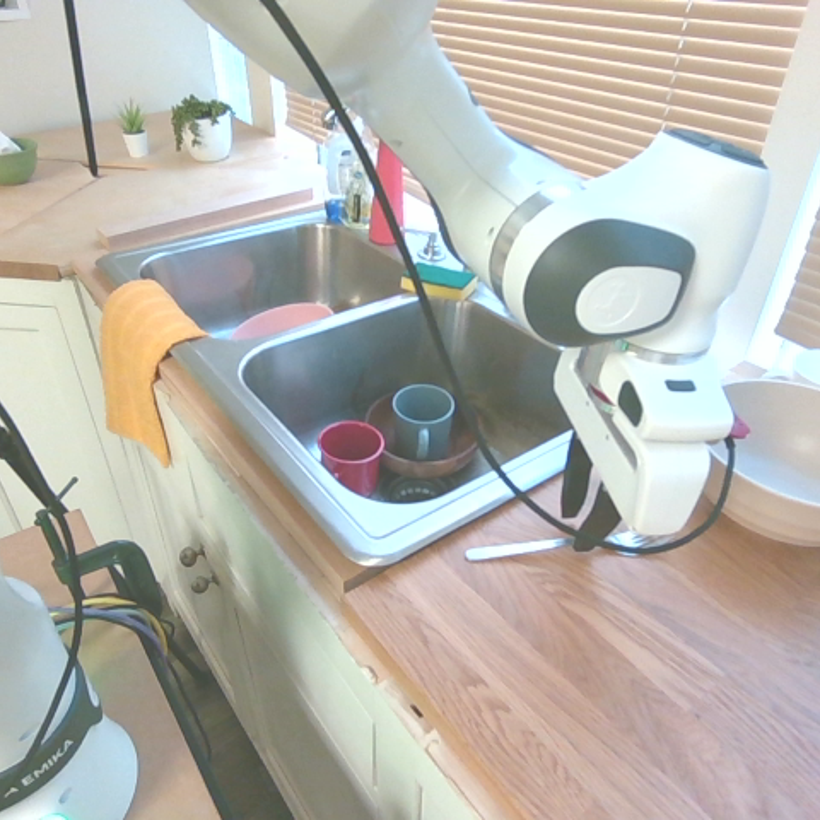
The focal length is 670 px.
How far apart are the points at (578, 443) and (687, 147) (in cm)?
27.0
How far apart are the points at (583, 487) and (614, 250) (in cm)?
29.5
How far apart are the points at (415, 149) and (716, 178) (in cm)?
18.1
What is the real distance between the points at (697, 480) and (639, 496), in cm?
3.9
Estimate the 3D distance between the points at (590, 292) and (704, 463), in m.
0.156
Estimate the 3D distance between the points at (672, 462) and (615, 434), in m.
0.067
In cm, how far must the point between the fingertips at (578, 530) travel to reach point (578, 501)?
2.8
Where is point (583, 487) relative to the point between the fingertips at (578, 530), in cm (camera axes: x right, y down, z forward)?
0.5, -3.9, 0.1
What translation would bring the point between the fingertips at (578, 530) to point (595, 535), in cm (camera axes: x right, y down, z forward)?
0.1, -0.4, -4.7
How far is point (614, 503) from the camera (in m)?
0.536
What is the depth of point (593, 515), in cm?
56.1
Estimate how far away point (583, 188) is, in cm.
40.2
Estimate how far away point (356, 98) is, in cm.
36.5
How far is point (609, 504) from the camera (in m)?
0.538
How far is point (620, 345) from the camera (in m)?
0.468
